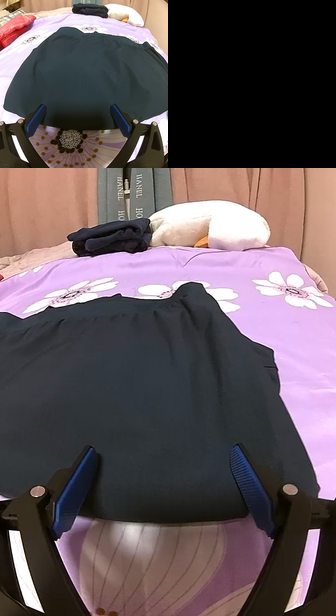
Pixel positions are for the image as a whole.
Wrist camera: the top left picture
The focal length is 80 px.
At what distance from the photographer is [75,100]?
0.110m

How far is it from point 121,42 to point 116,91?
9.32 inches

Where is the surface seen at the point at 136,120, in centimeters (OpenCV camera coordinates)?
(5.9, 4.0, 6.7)

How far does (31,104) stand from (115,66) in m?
0.167

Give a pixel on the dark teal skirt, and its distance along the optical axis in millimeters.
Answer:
[88,77], 130 millimeters

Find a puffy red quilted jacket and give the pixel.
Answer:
[4,35]

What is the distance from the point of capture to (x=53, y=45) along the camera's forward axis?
187 millimetres

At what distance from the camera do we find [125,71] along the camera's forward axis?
0.146 m

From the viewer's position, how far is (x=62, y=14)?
1.477 feet

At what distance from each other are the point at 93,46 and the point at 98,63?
79 millimetres

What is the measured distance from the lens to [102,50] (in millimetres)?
191

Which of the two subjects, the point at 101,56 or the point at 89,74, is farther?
the point at 101,56

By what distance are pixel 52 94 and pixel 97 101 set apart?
6.7 cm

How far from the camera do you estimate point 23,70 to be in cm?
11.9

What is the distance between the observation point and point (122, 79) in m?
0.135

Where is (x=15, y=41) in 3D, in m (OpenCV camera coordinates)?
(-0.431, -0.275, 0.307)

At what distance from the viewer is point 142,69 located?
0.164 metres

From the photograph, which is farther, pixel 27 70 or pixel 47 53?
pixel 47 53

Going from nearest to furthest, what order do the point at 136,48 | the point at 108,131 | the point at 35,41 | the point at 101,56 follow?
the point at 108,131 → the point at 101,56 → the point at 136,48 → the point at 35,41
